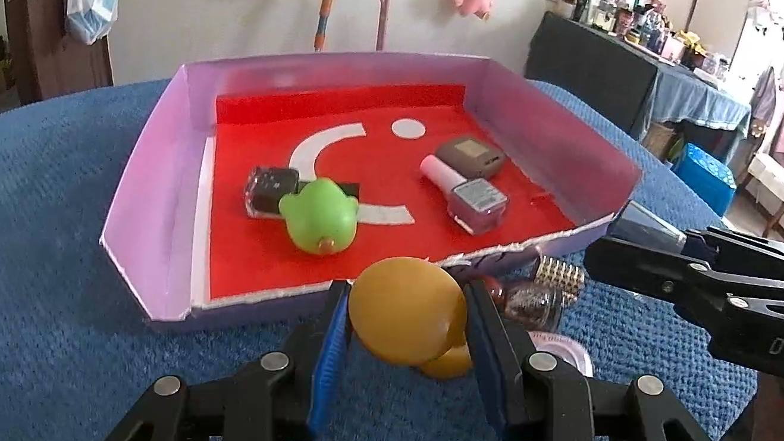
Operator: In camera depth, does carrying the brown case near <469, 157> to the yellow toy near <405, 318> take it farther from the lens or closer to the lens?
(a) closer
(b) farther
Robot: a
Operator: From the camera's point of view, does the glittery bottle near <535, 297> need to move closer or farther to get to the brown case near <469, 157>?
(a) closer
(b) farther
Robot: b
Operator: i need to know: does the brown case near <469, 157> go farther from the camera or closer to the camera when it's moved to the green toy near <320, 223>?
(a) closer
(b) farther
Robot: a
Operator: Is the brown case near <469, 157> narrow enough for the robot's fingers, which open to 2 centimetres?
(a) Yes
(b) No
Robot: b
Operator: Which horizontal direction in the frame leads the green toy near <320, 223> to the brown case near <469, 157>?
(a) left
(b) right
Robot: b
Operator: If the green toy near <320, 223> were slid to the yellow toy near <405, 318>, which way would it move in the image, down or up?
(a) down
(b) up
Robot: a
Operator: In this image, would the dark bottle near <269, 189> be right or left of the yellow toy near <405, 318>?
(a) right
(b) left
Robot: b
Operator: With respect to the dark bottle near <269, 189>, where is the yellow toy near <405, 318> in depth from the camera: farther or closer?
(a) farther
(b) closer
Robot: b
